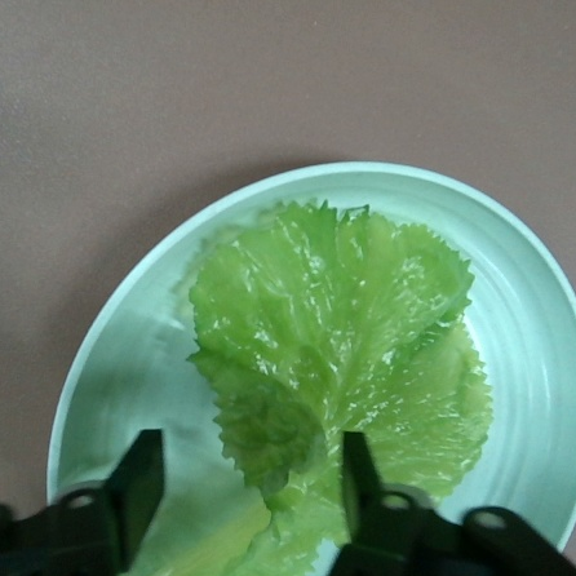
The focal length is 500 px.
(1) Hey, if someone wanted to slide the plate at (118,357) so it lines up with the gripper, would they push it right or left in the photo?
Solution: Right.
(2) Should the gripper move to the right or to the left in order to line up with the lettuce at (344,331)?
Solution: Right.
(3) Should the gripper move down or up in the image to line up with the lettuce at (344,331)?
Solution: Up.
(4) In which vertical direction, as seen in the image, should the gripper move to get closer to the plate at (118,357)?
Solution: Up.
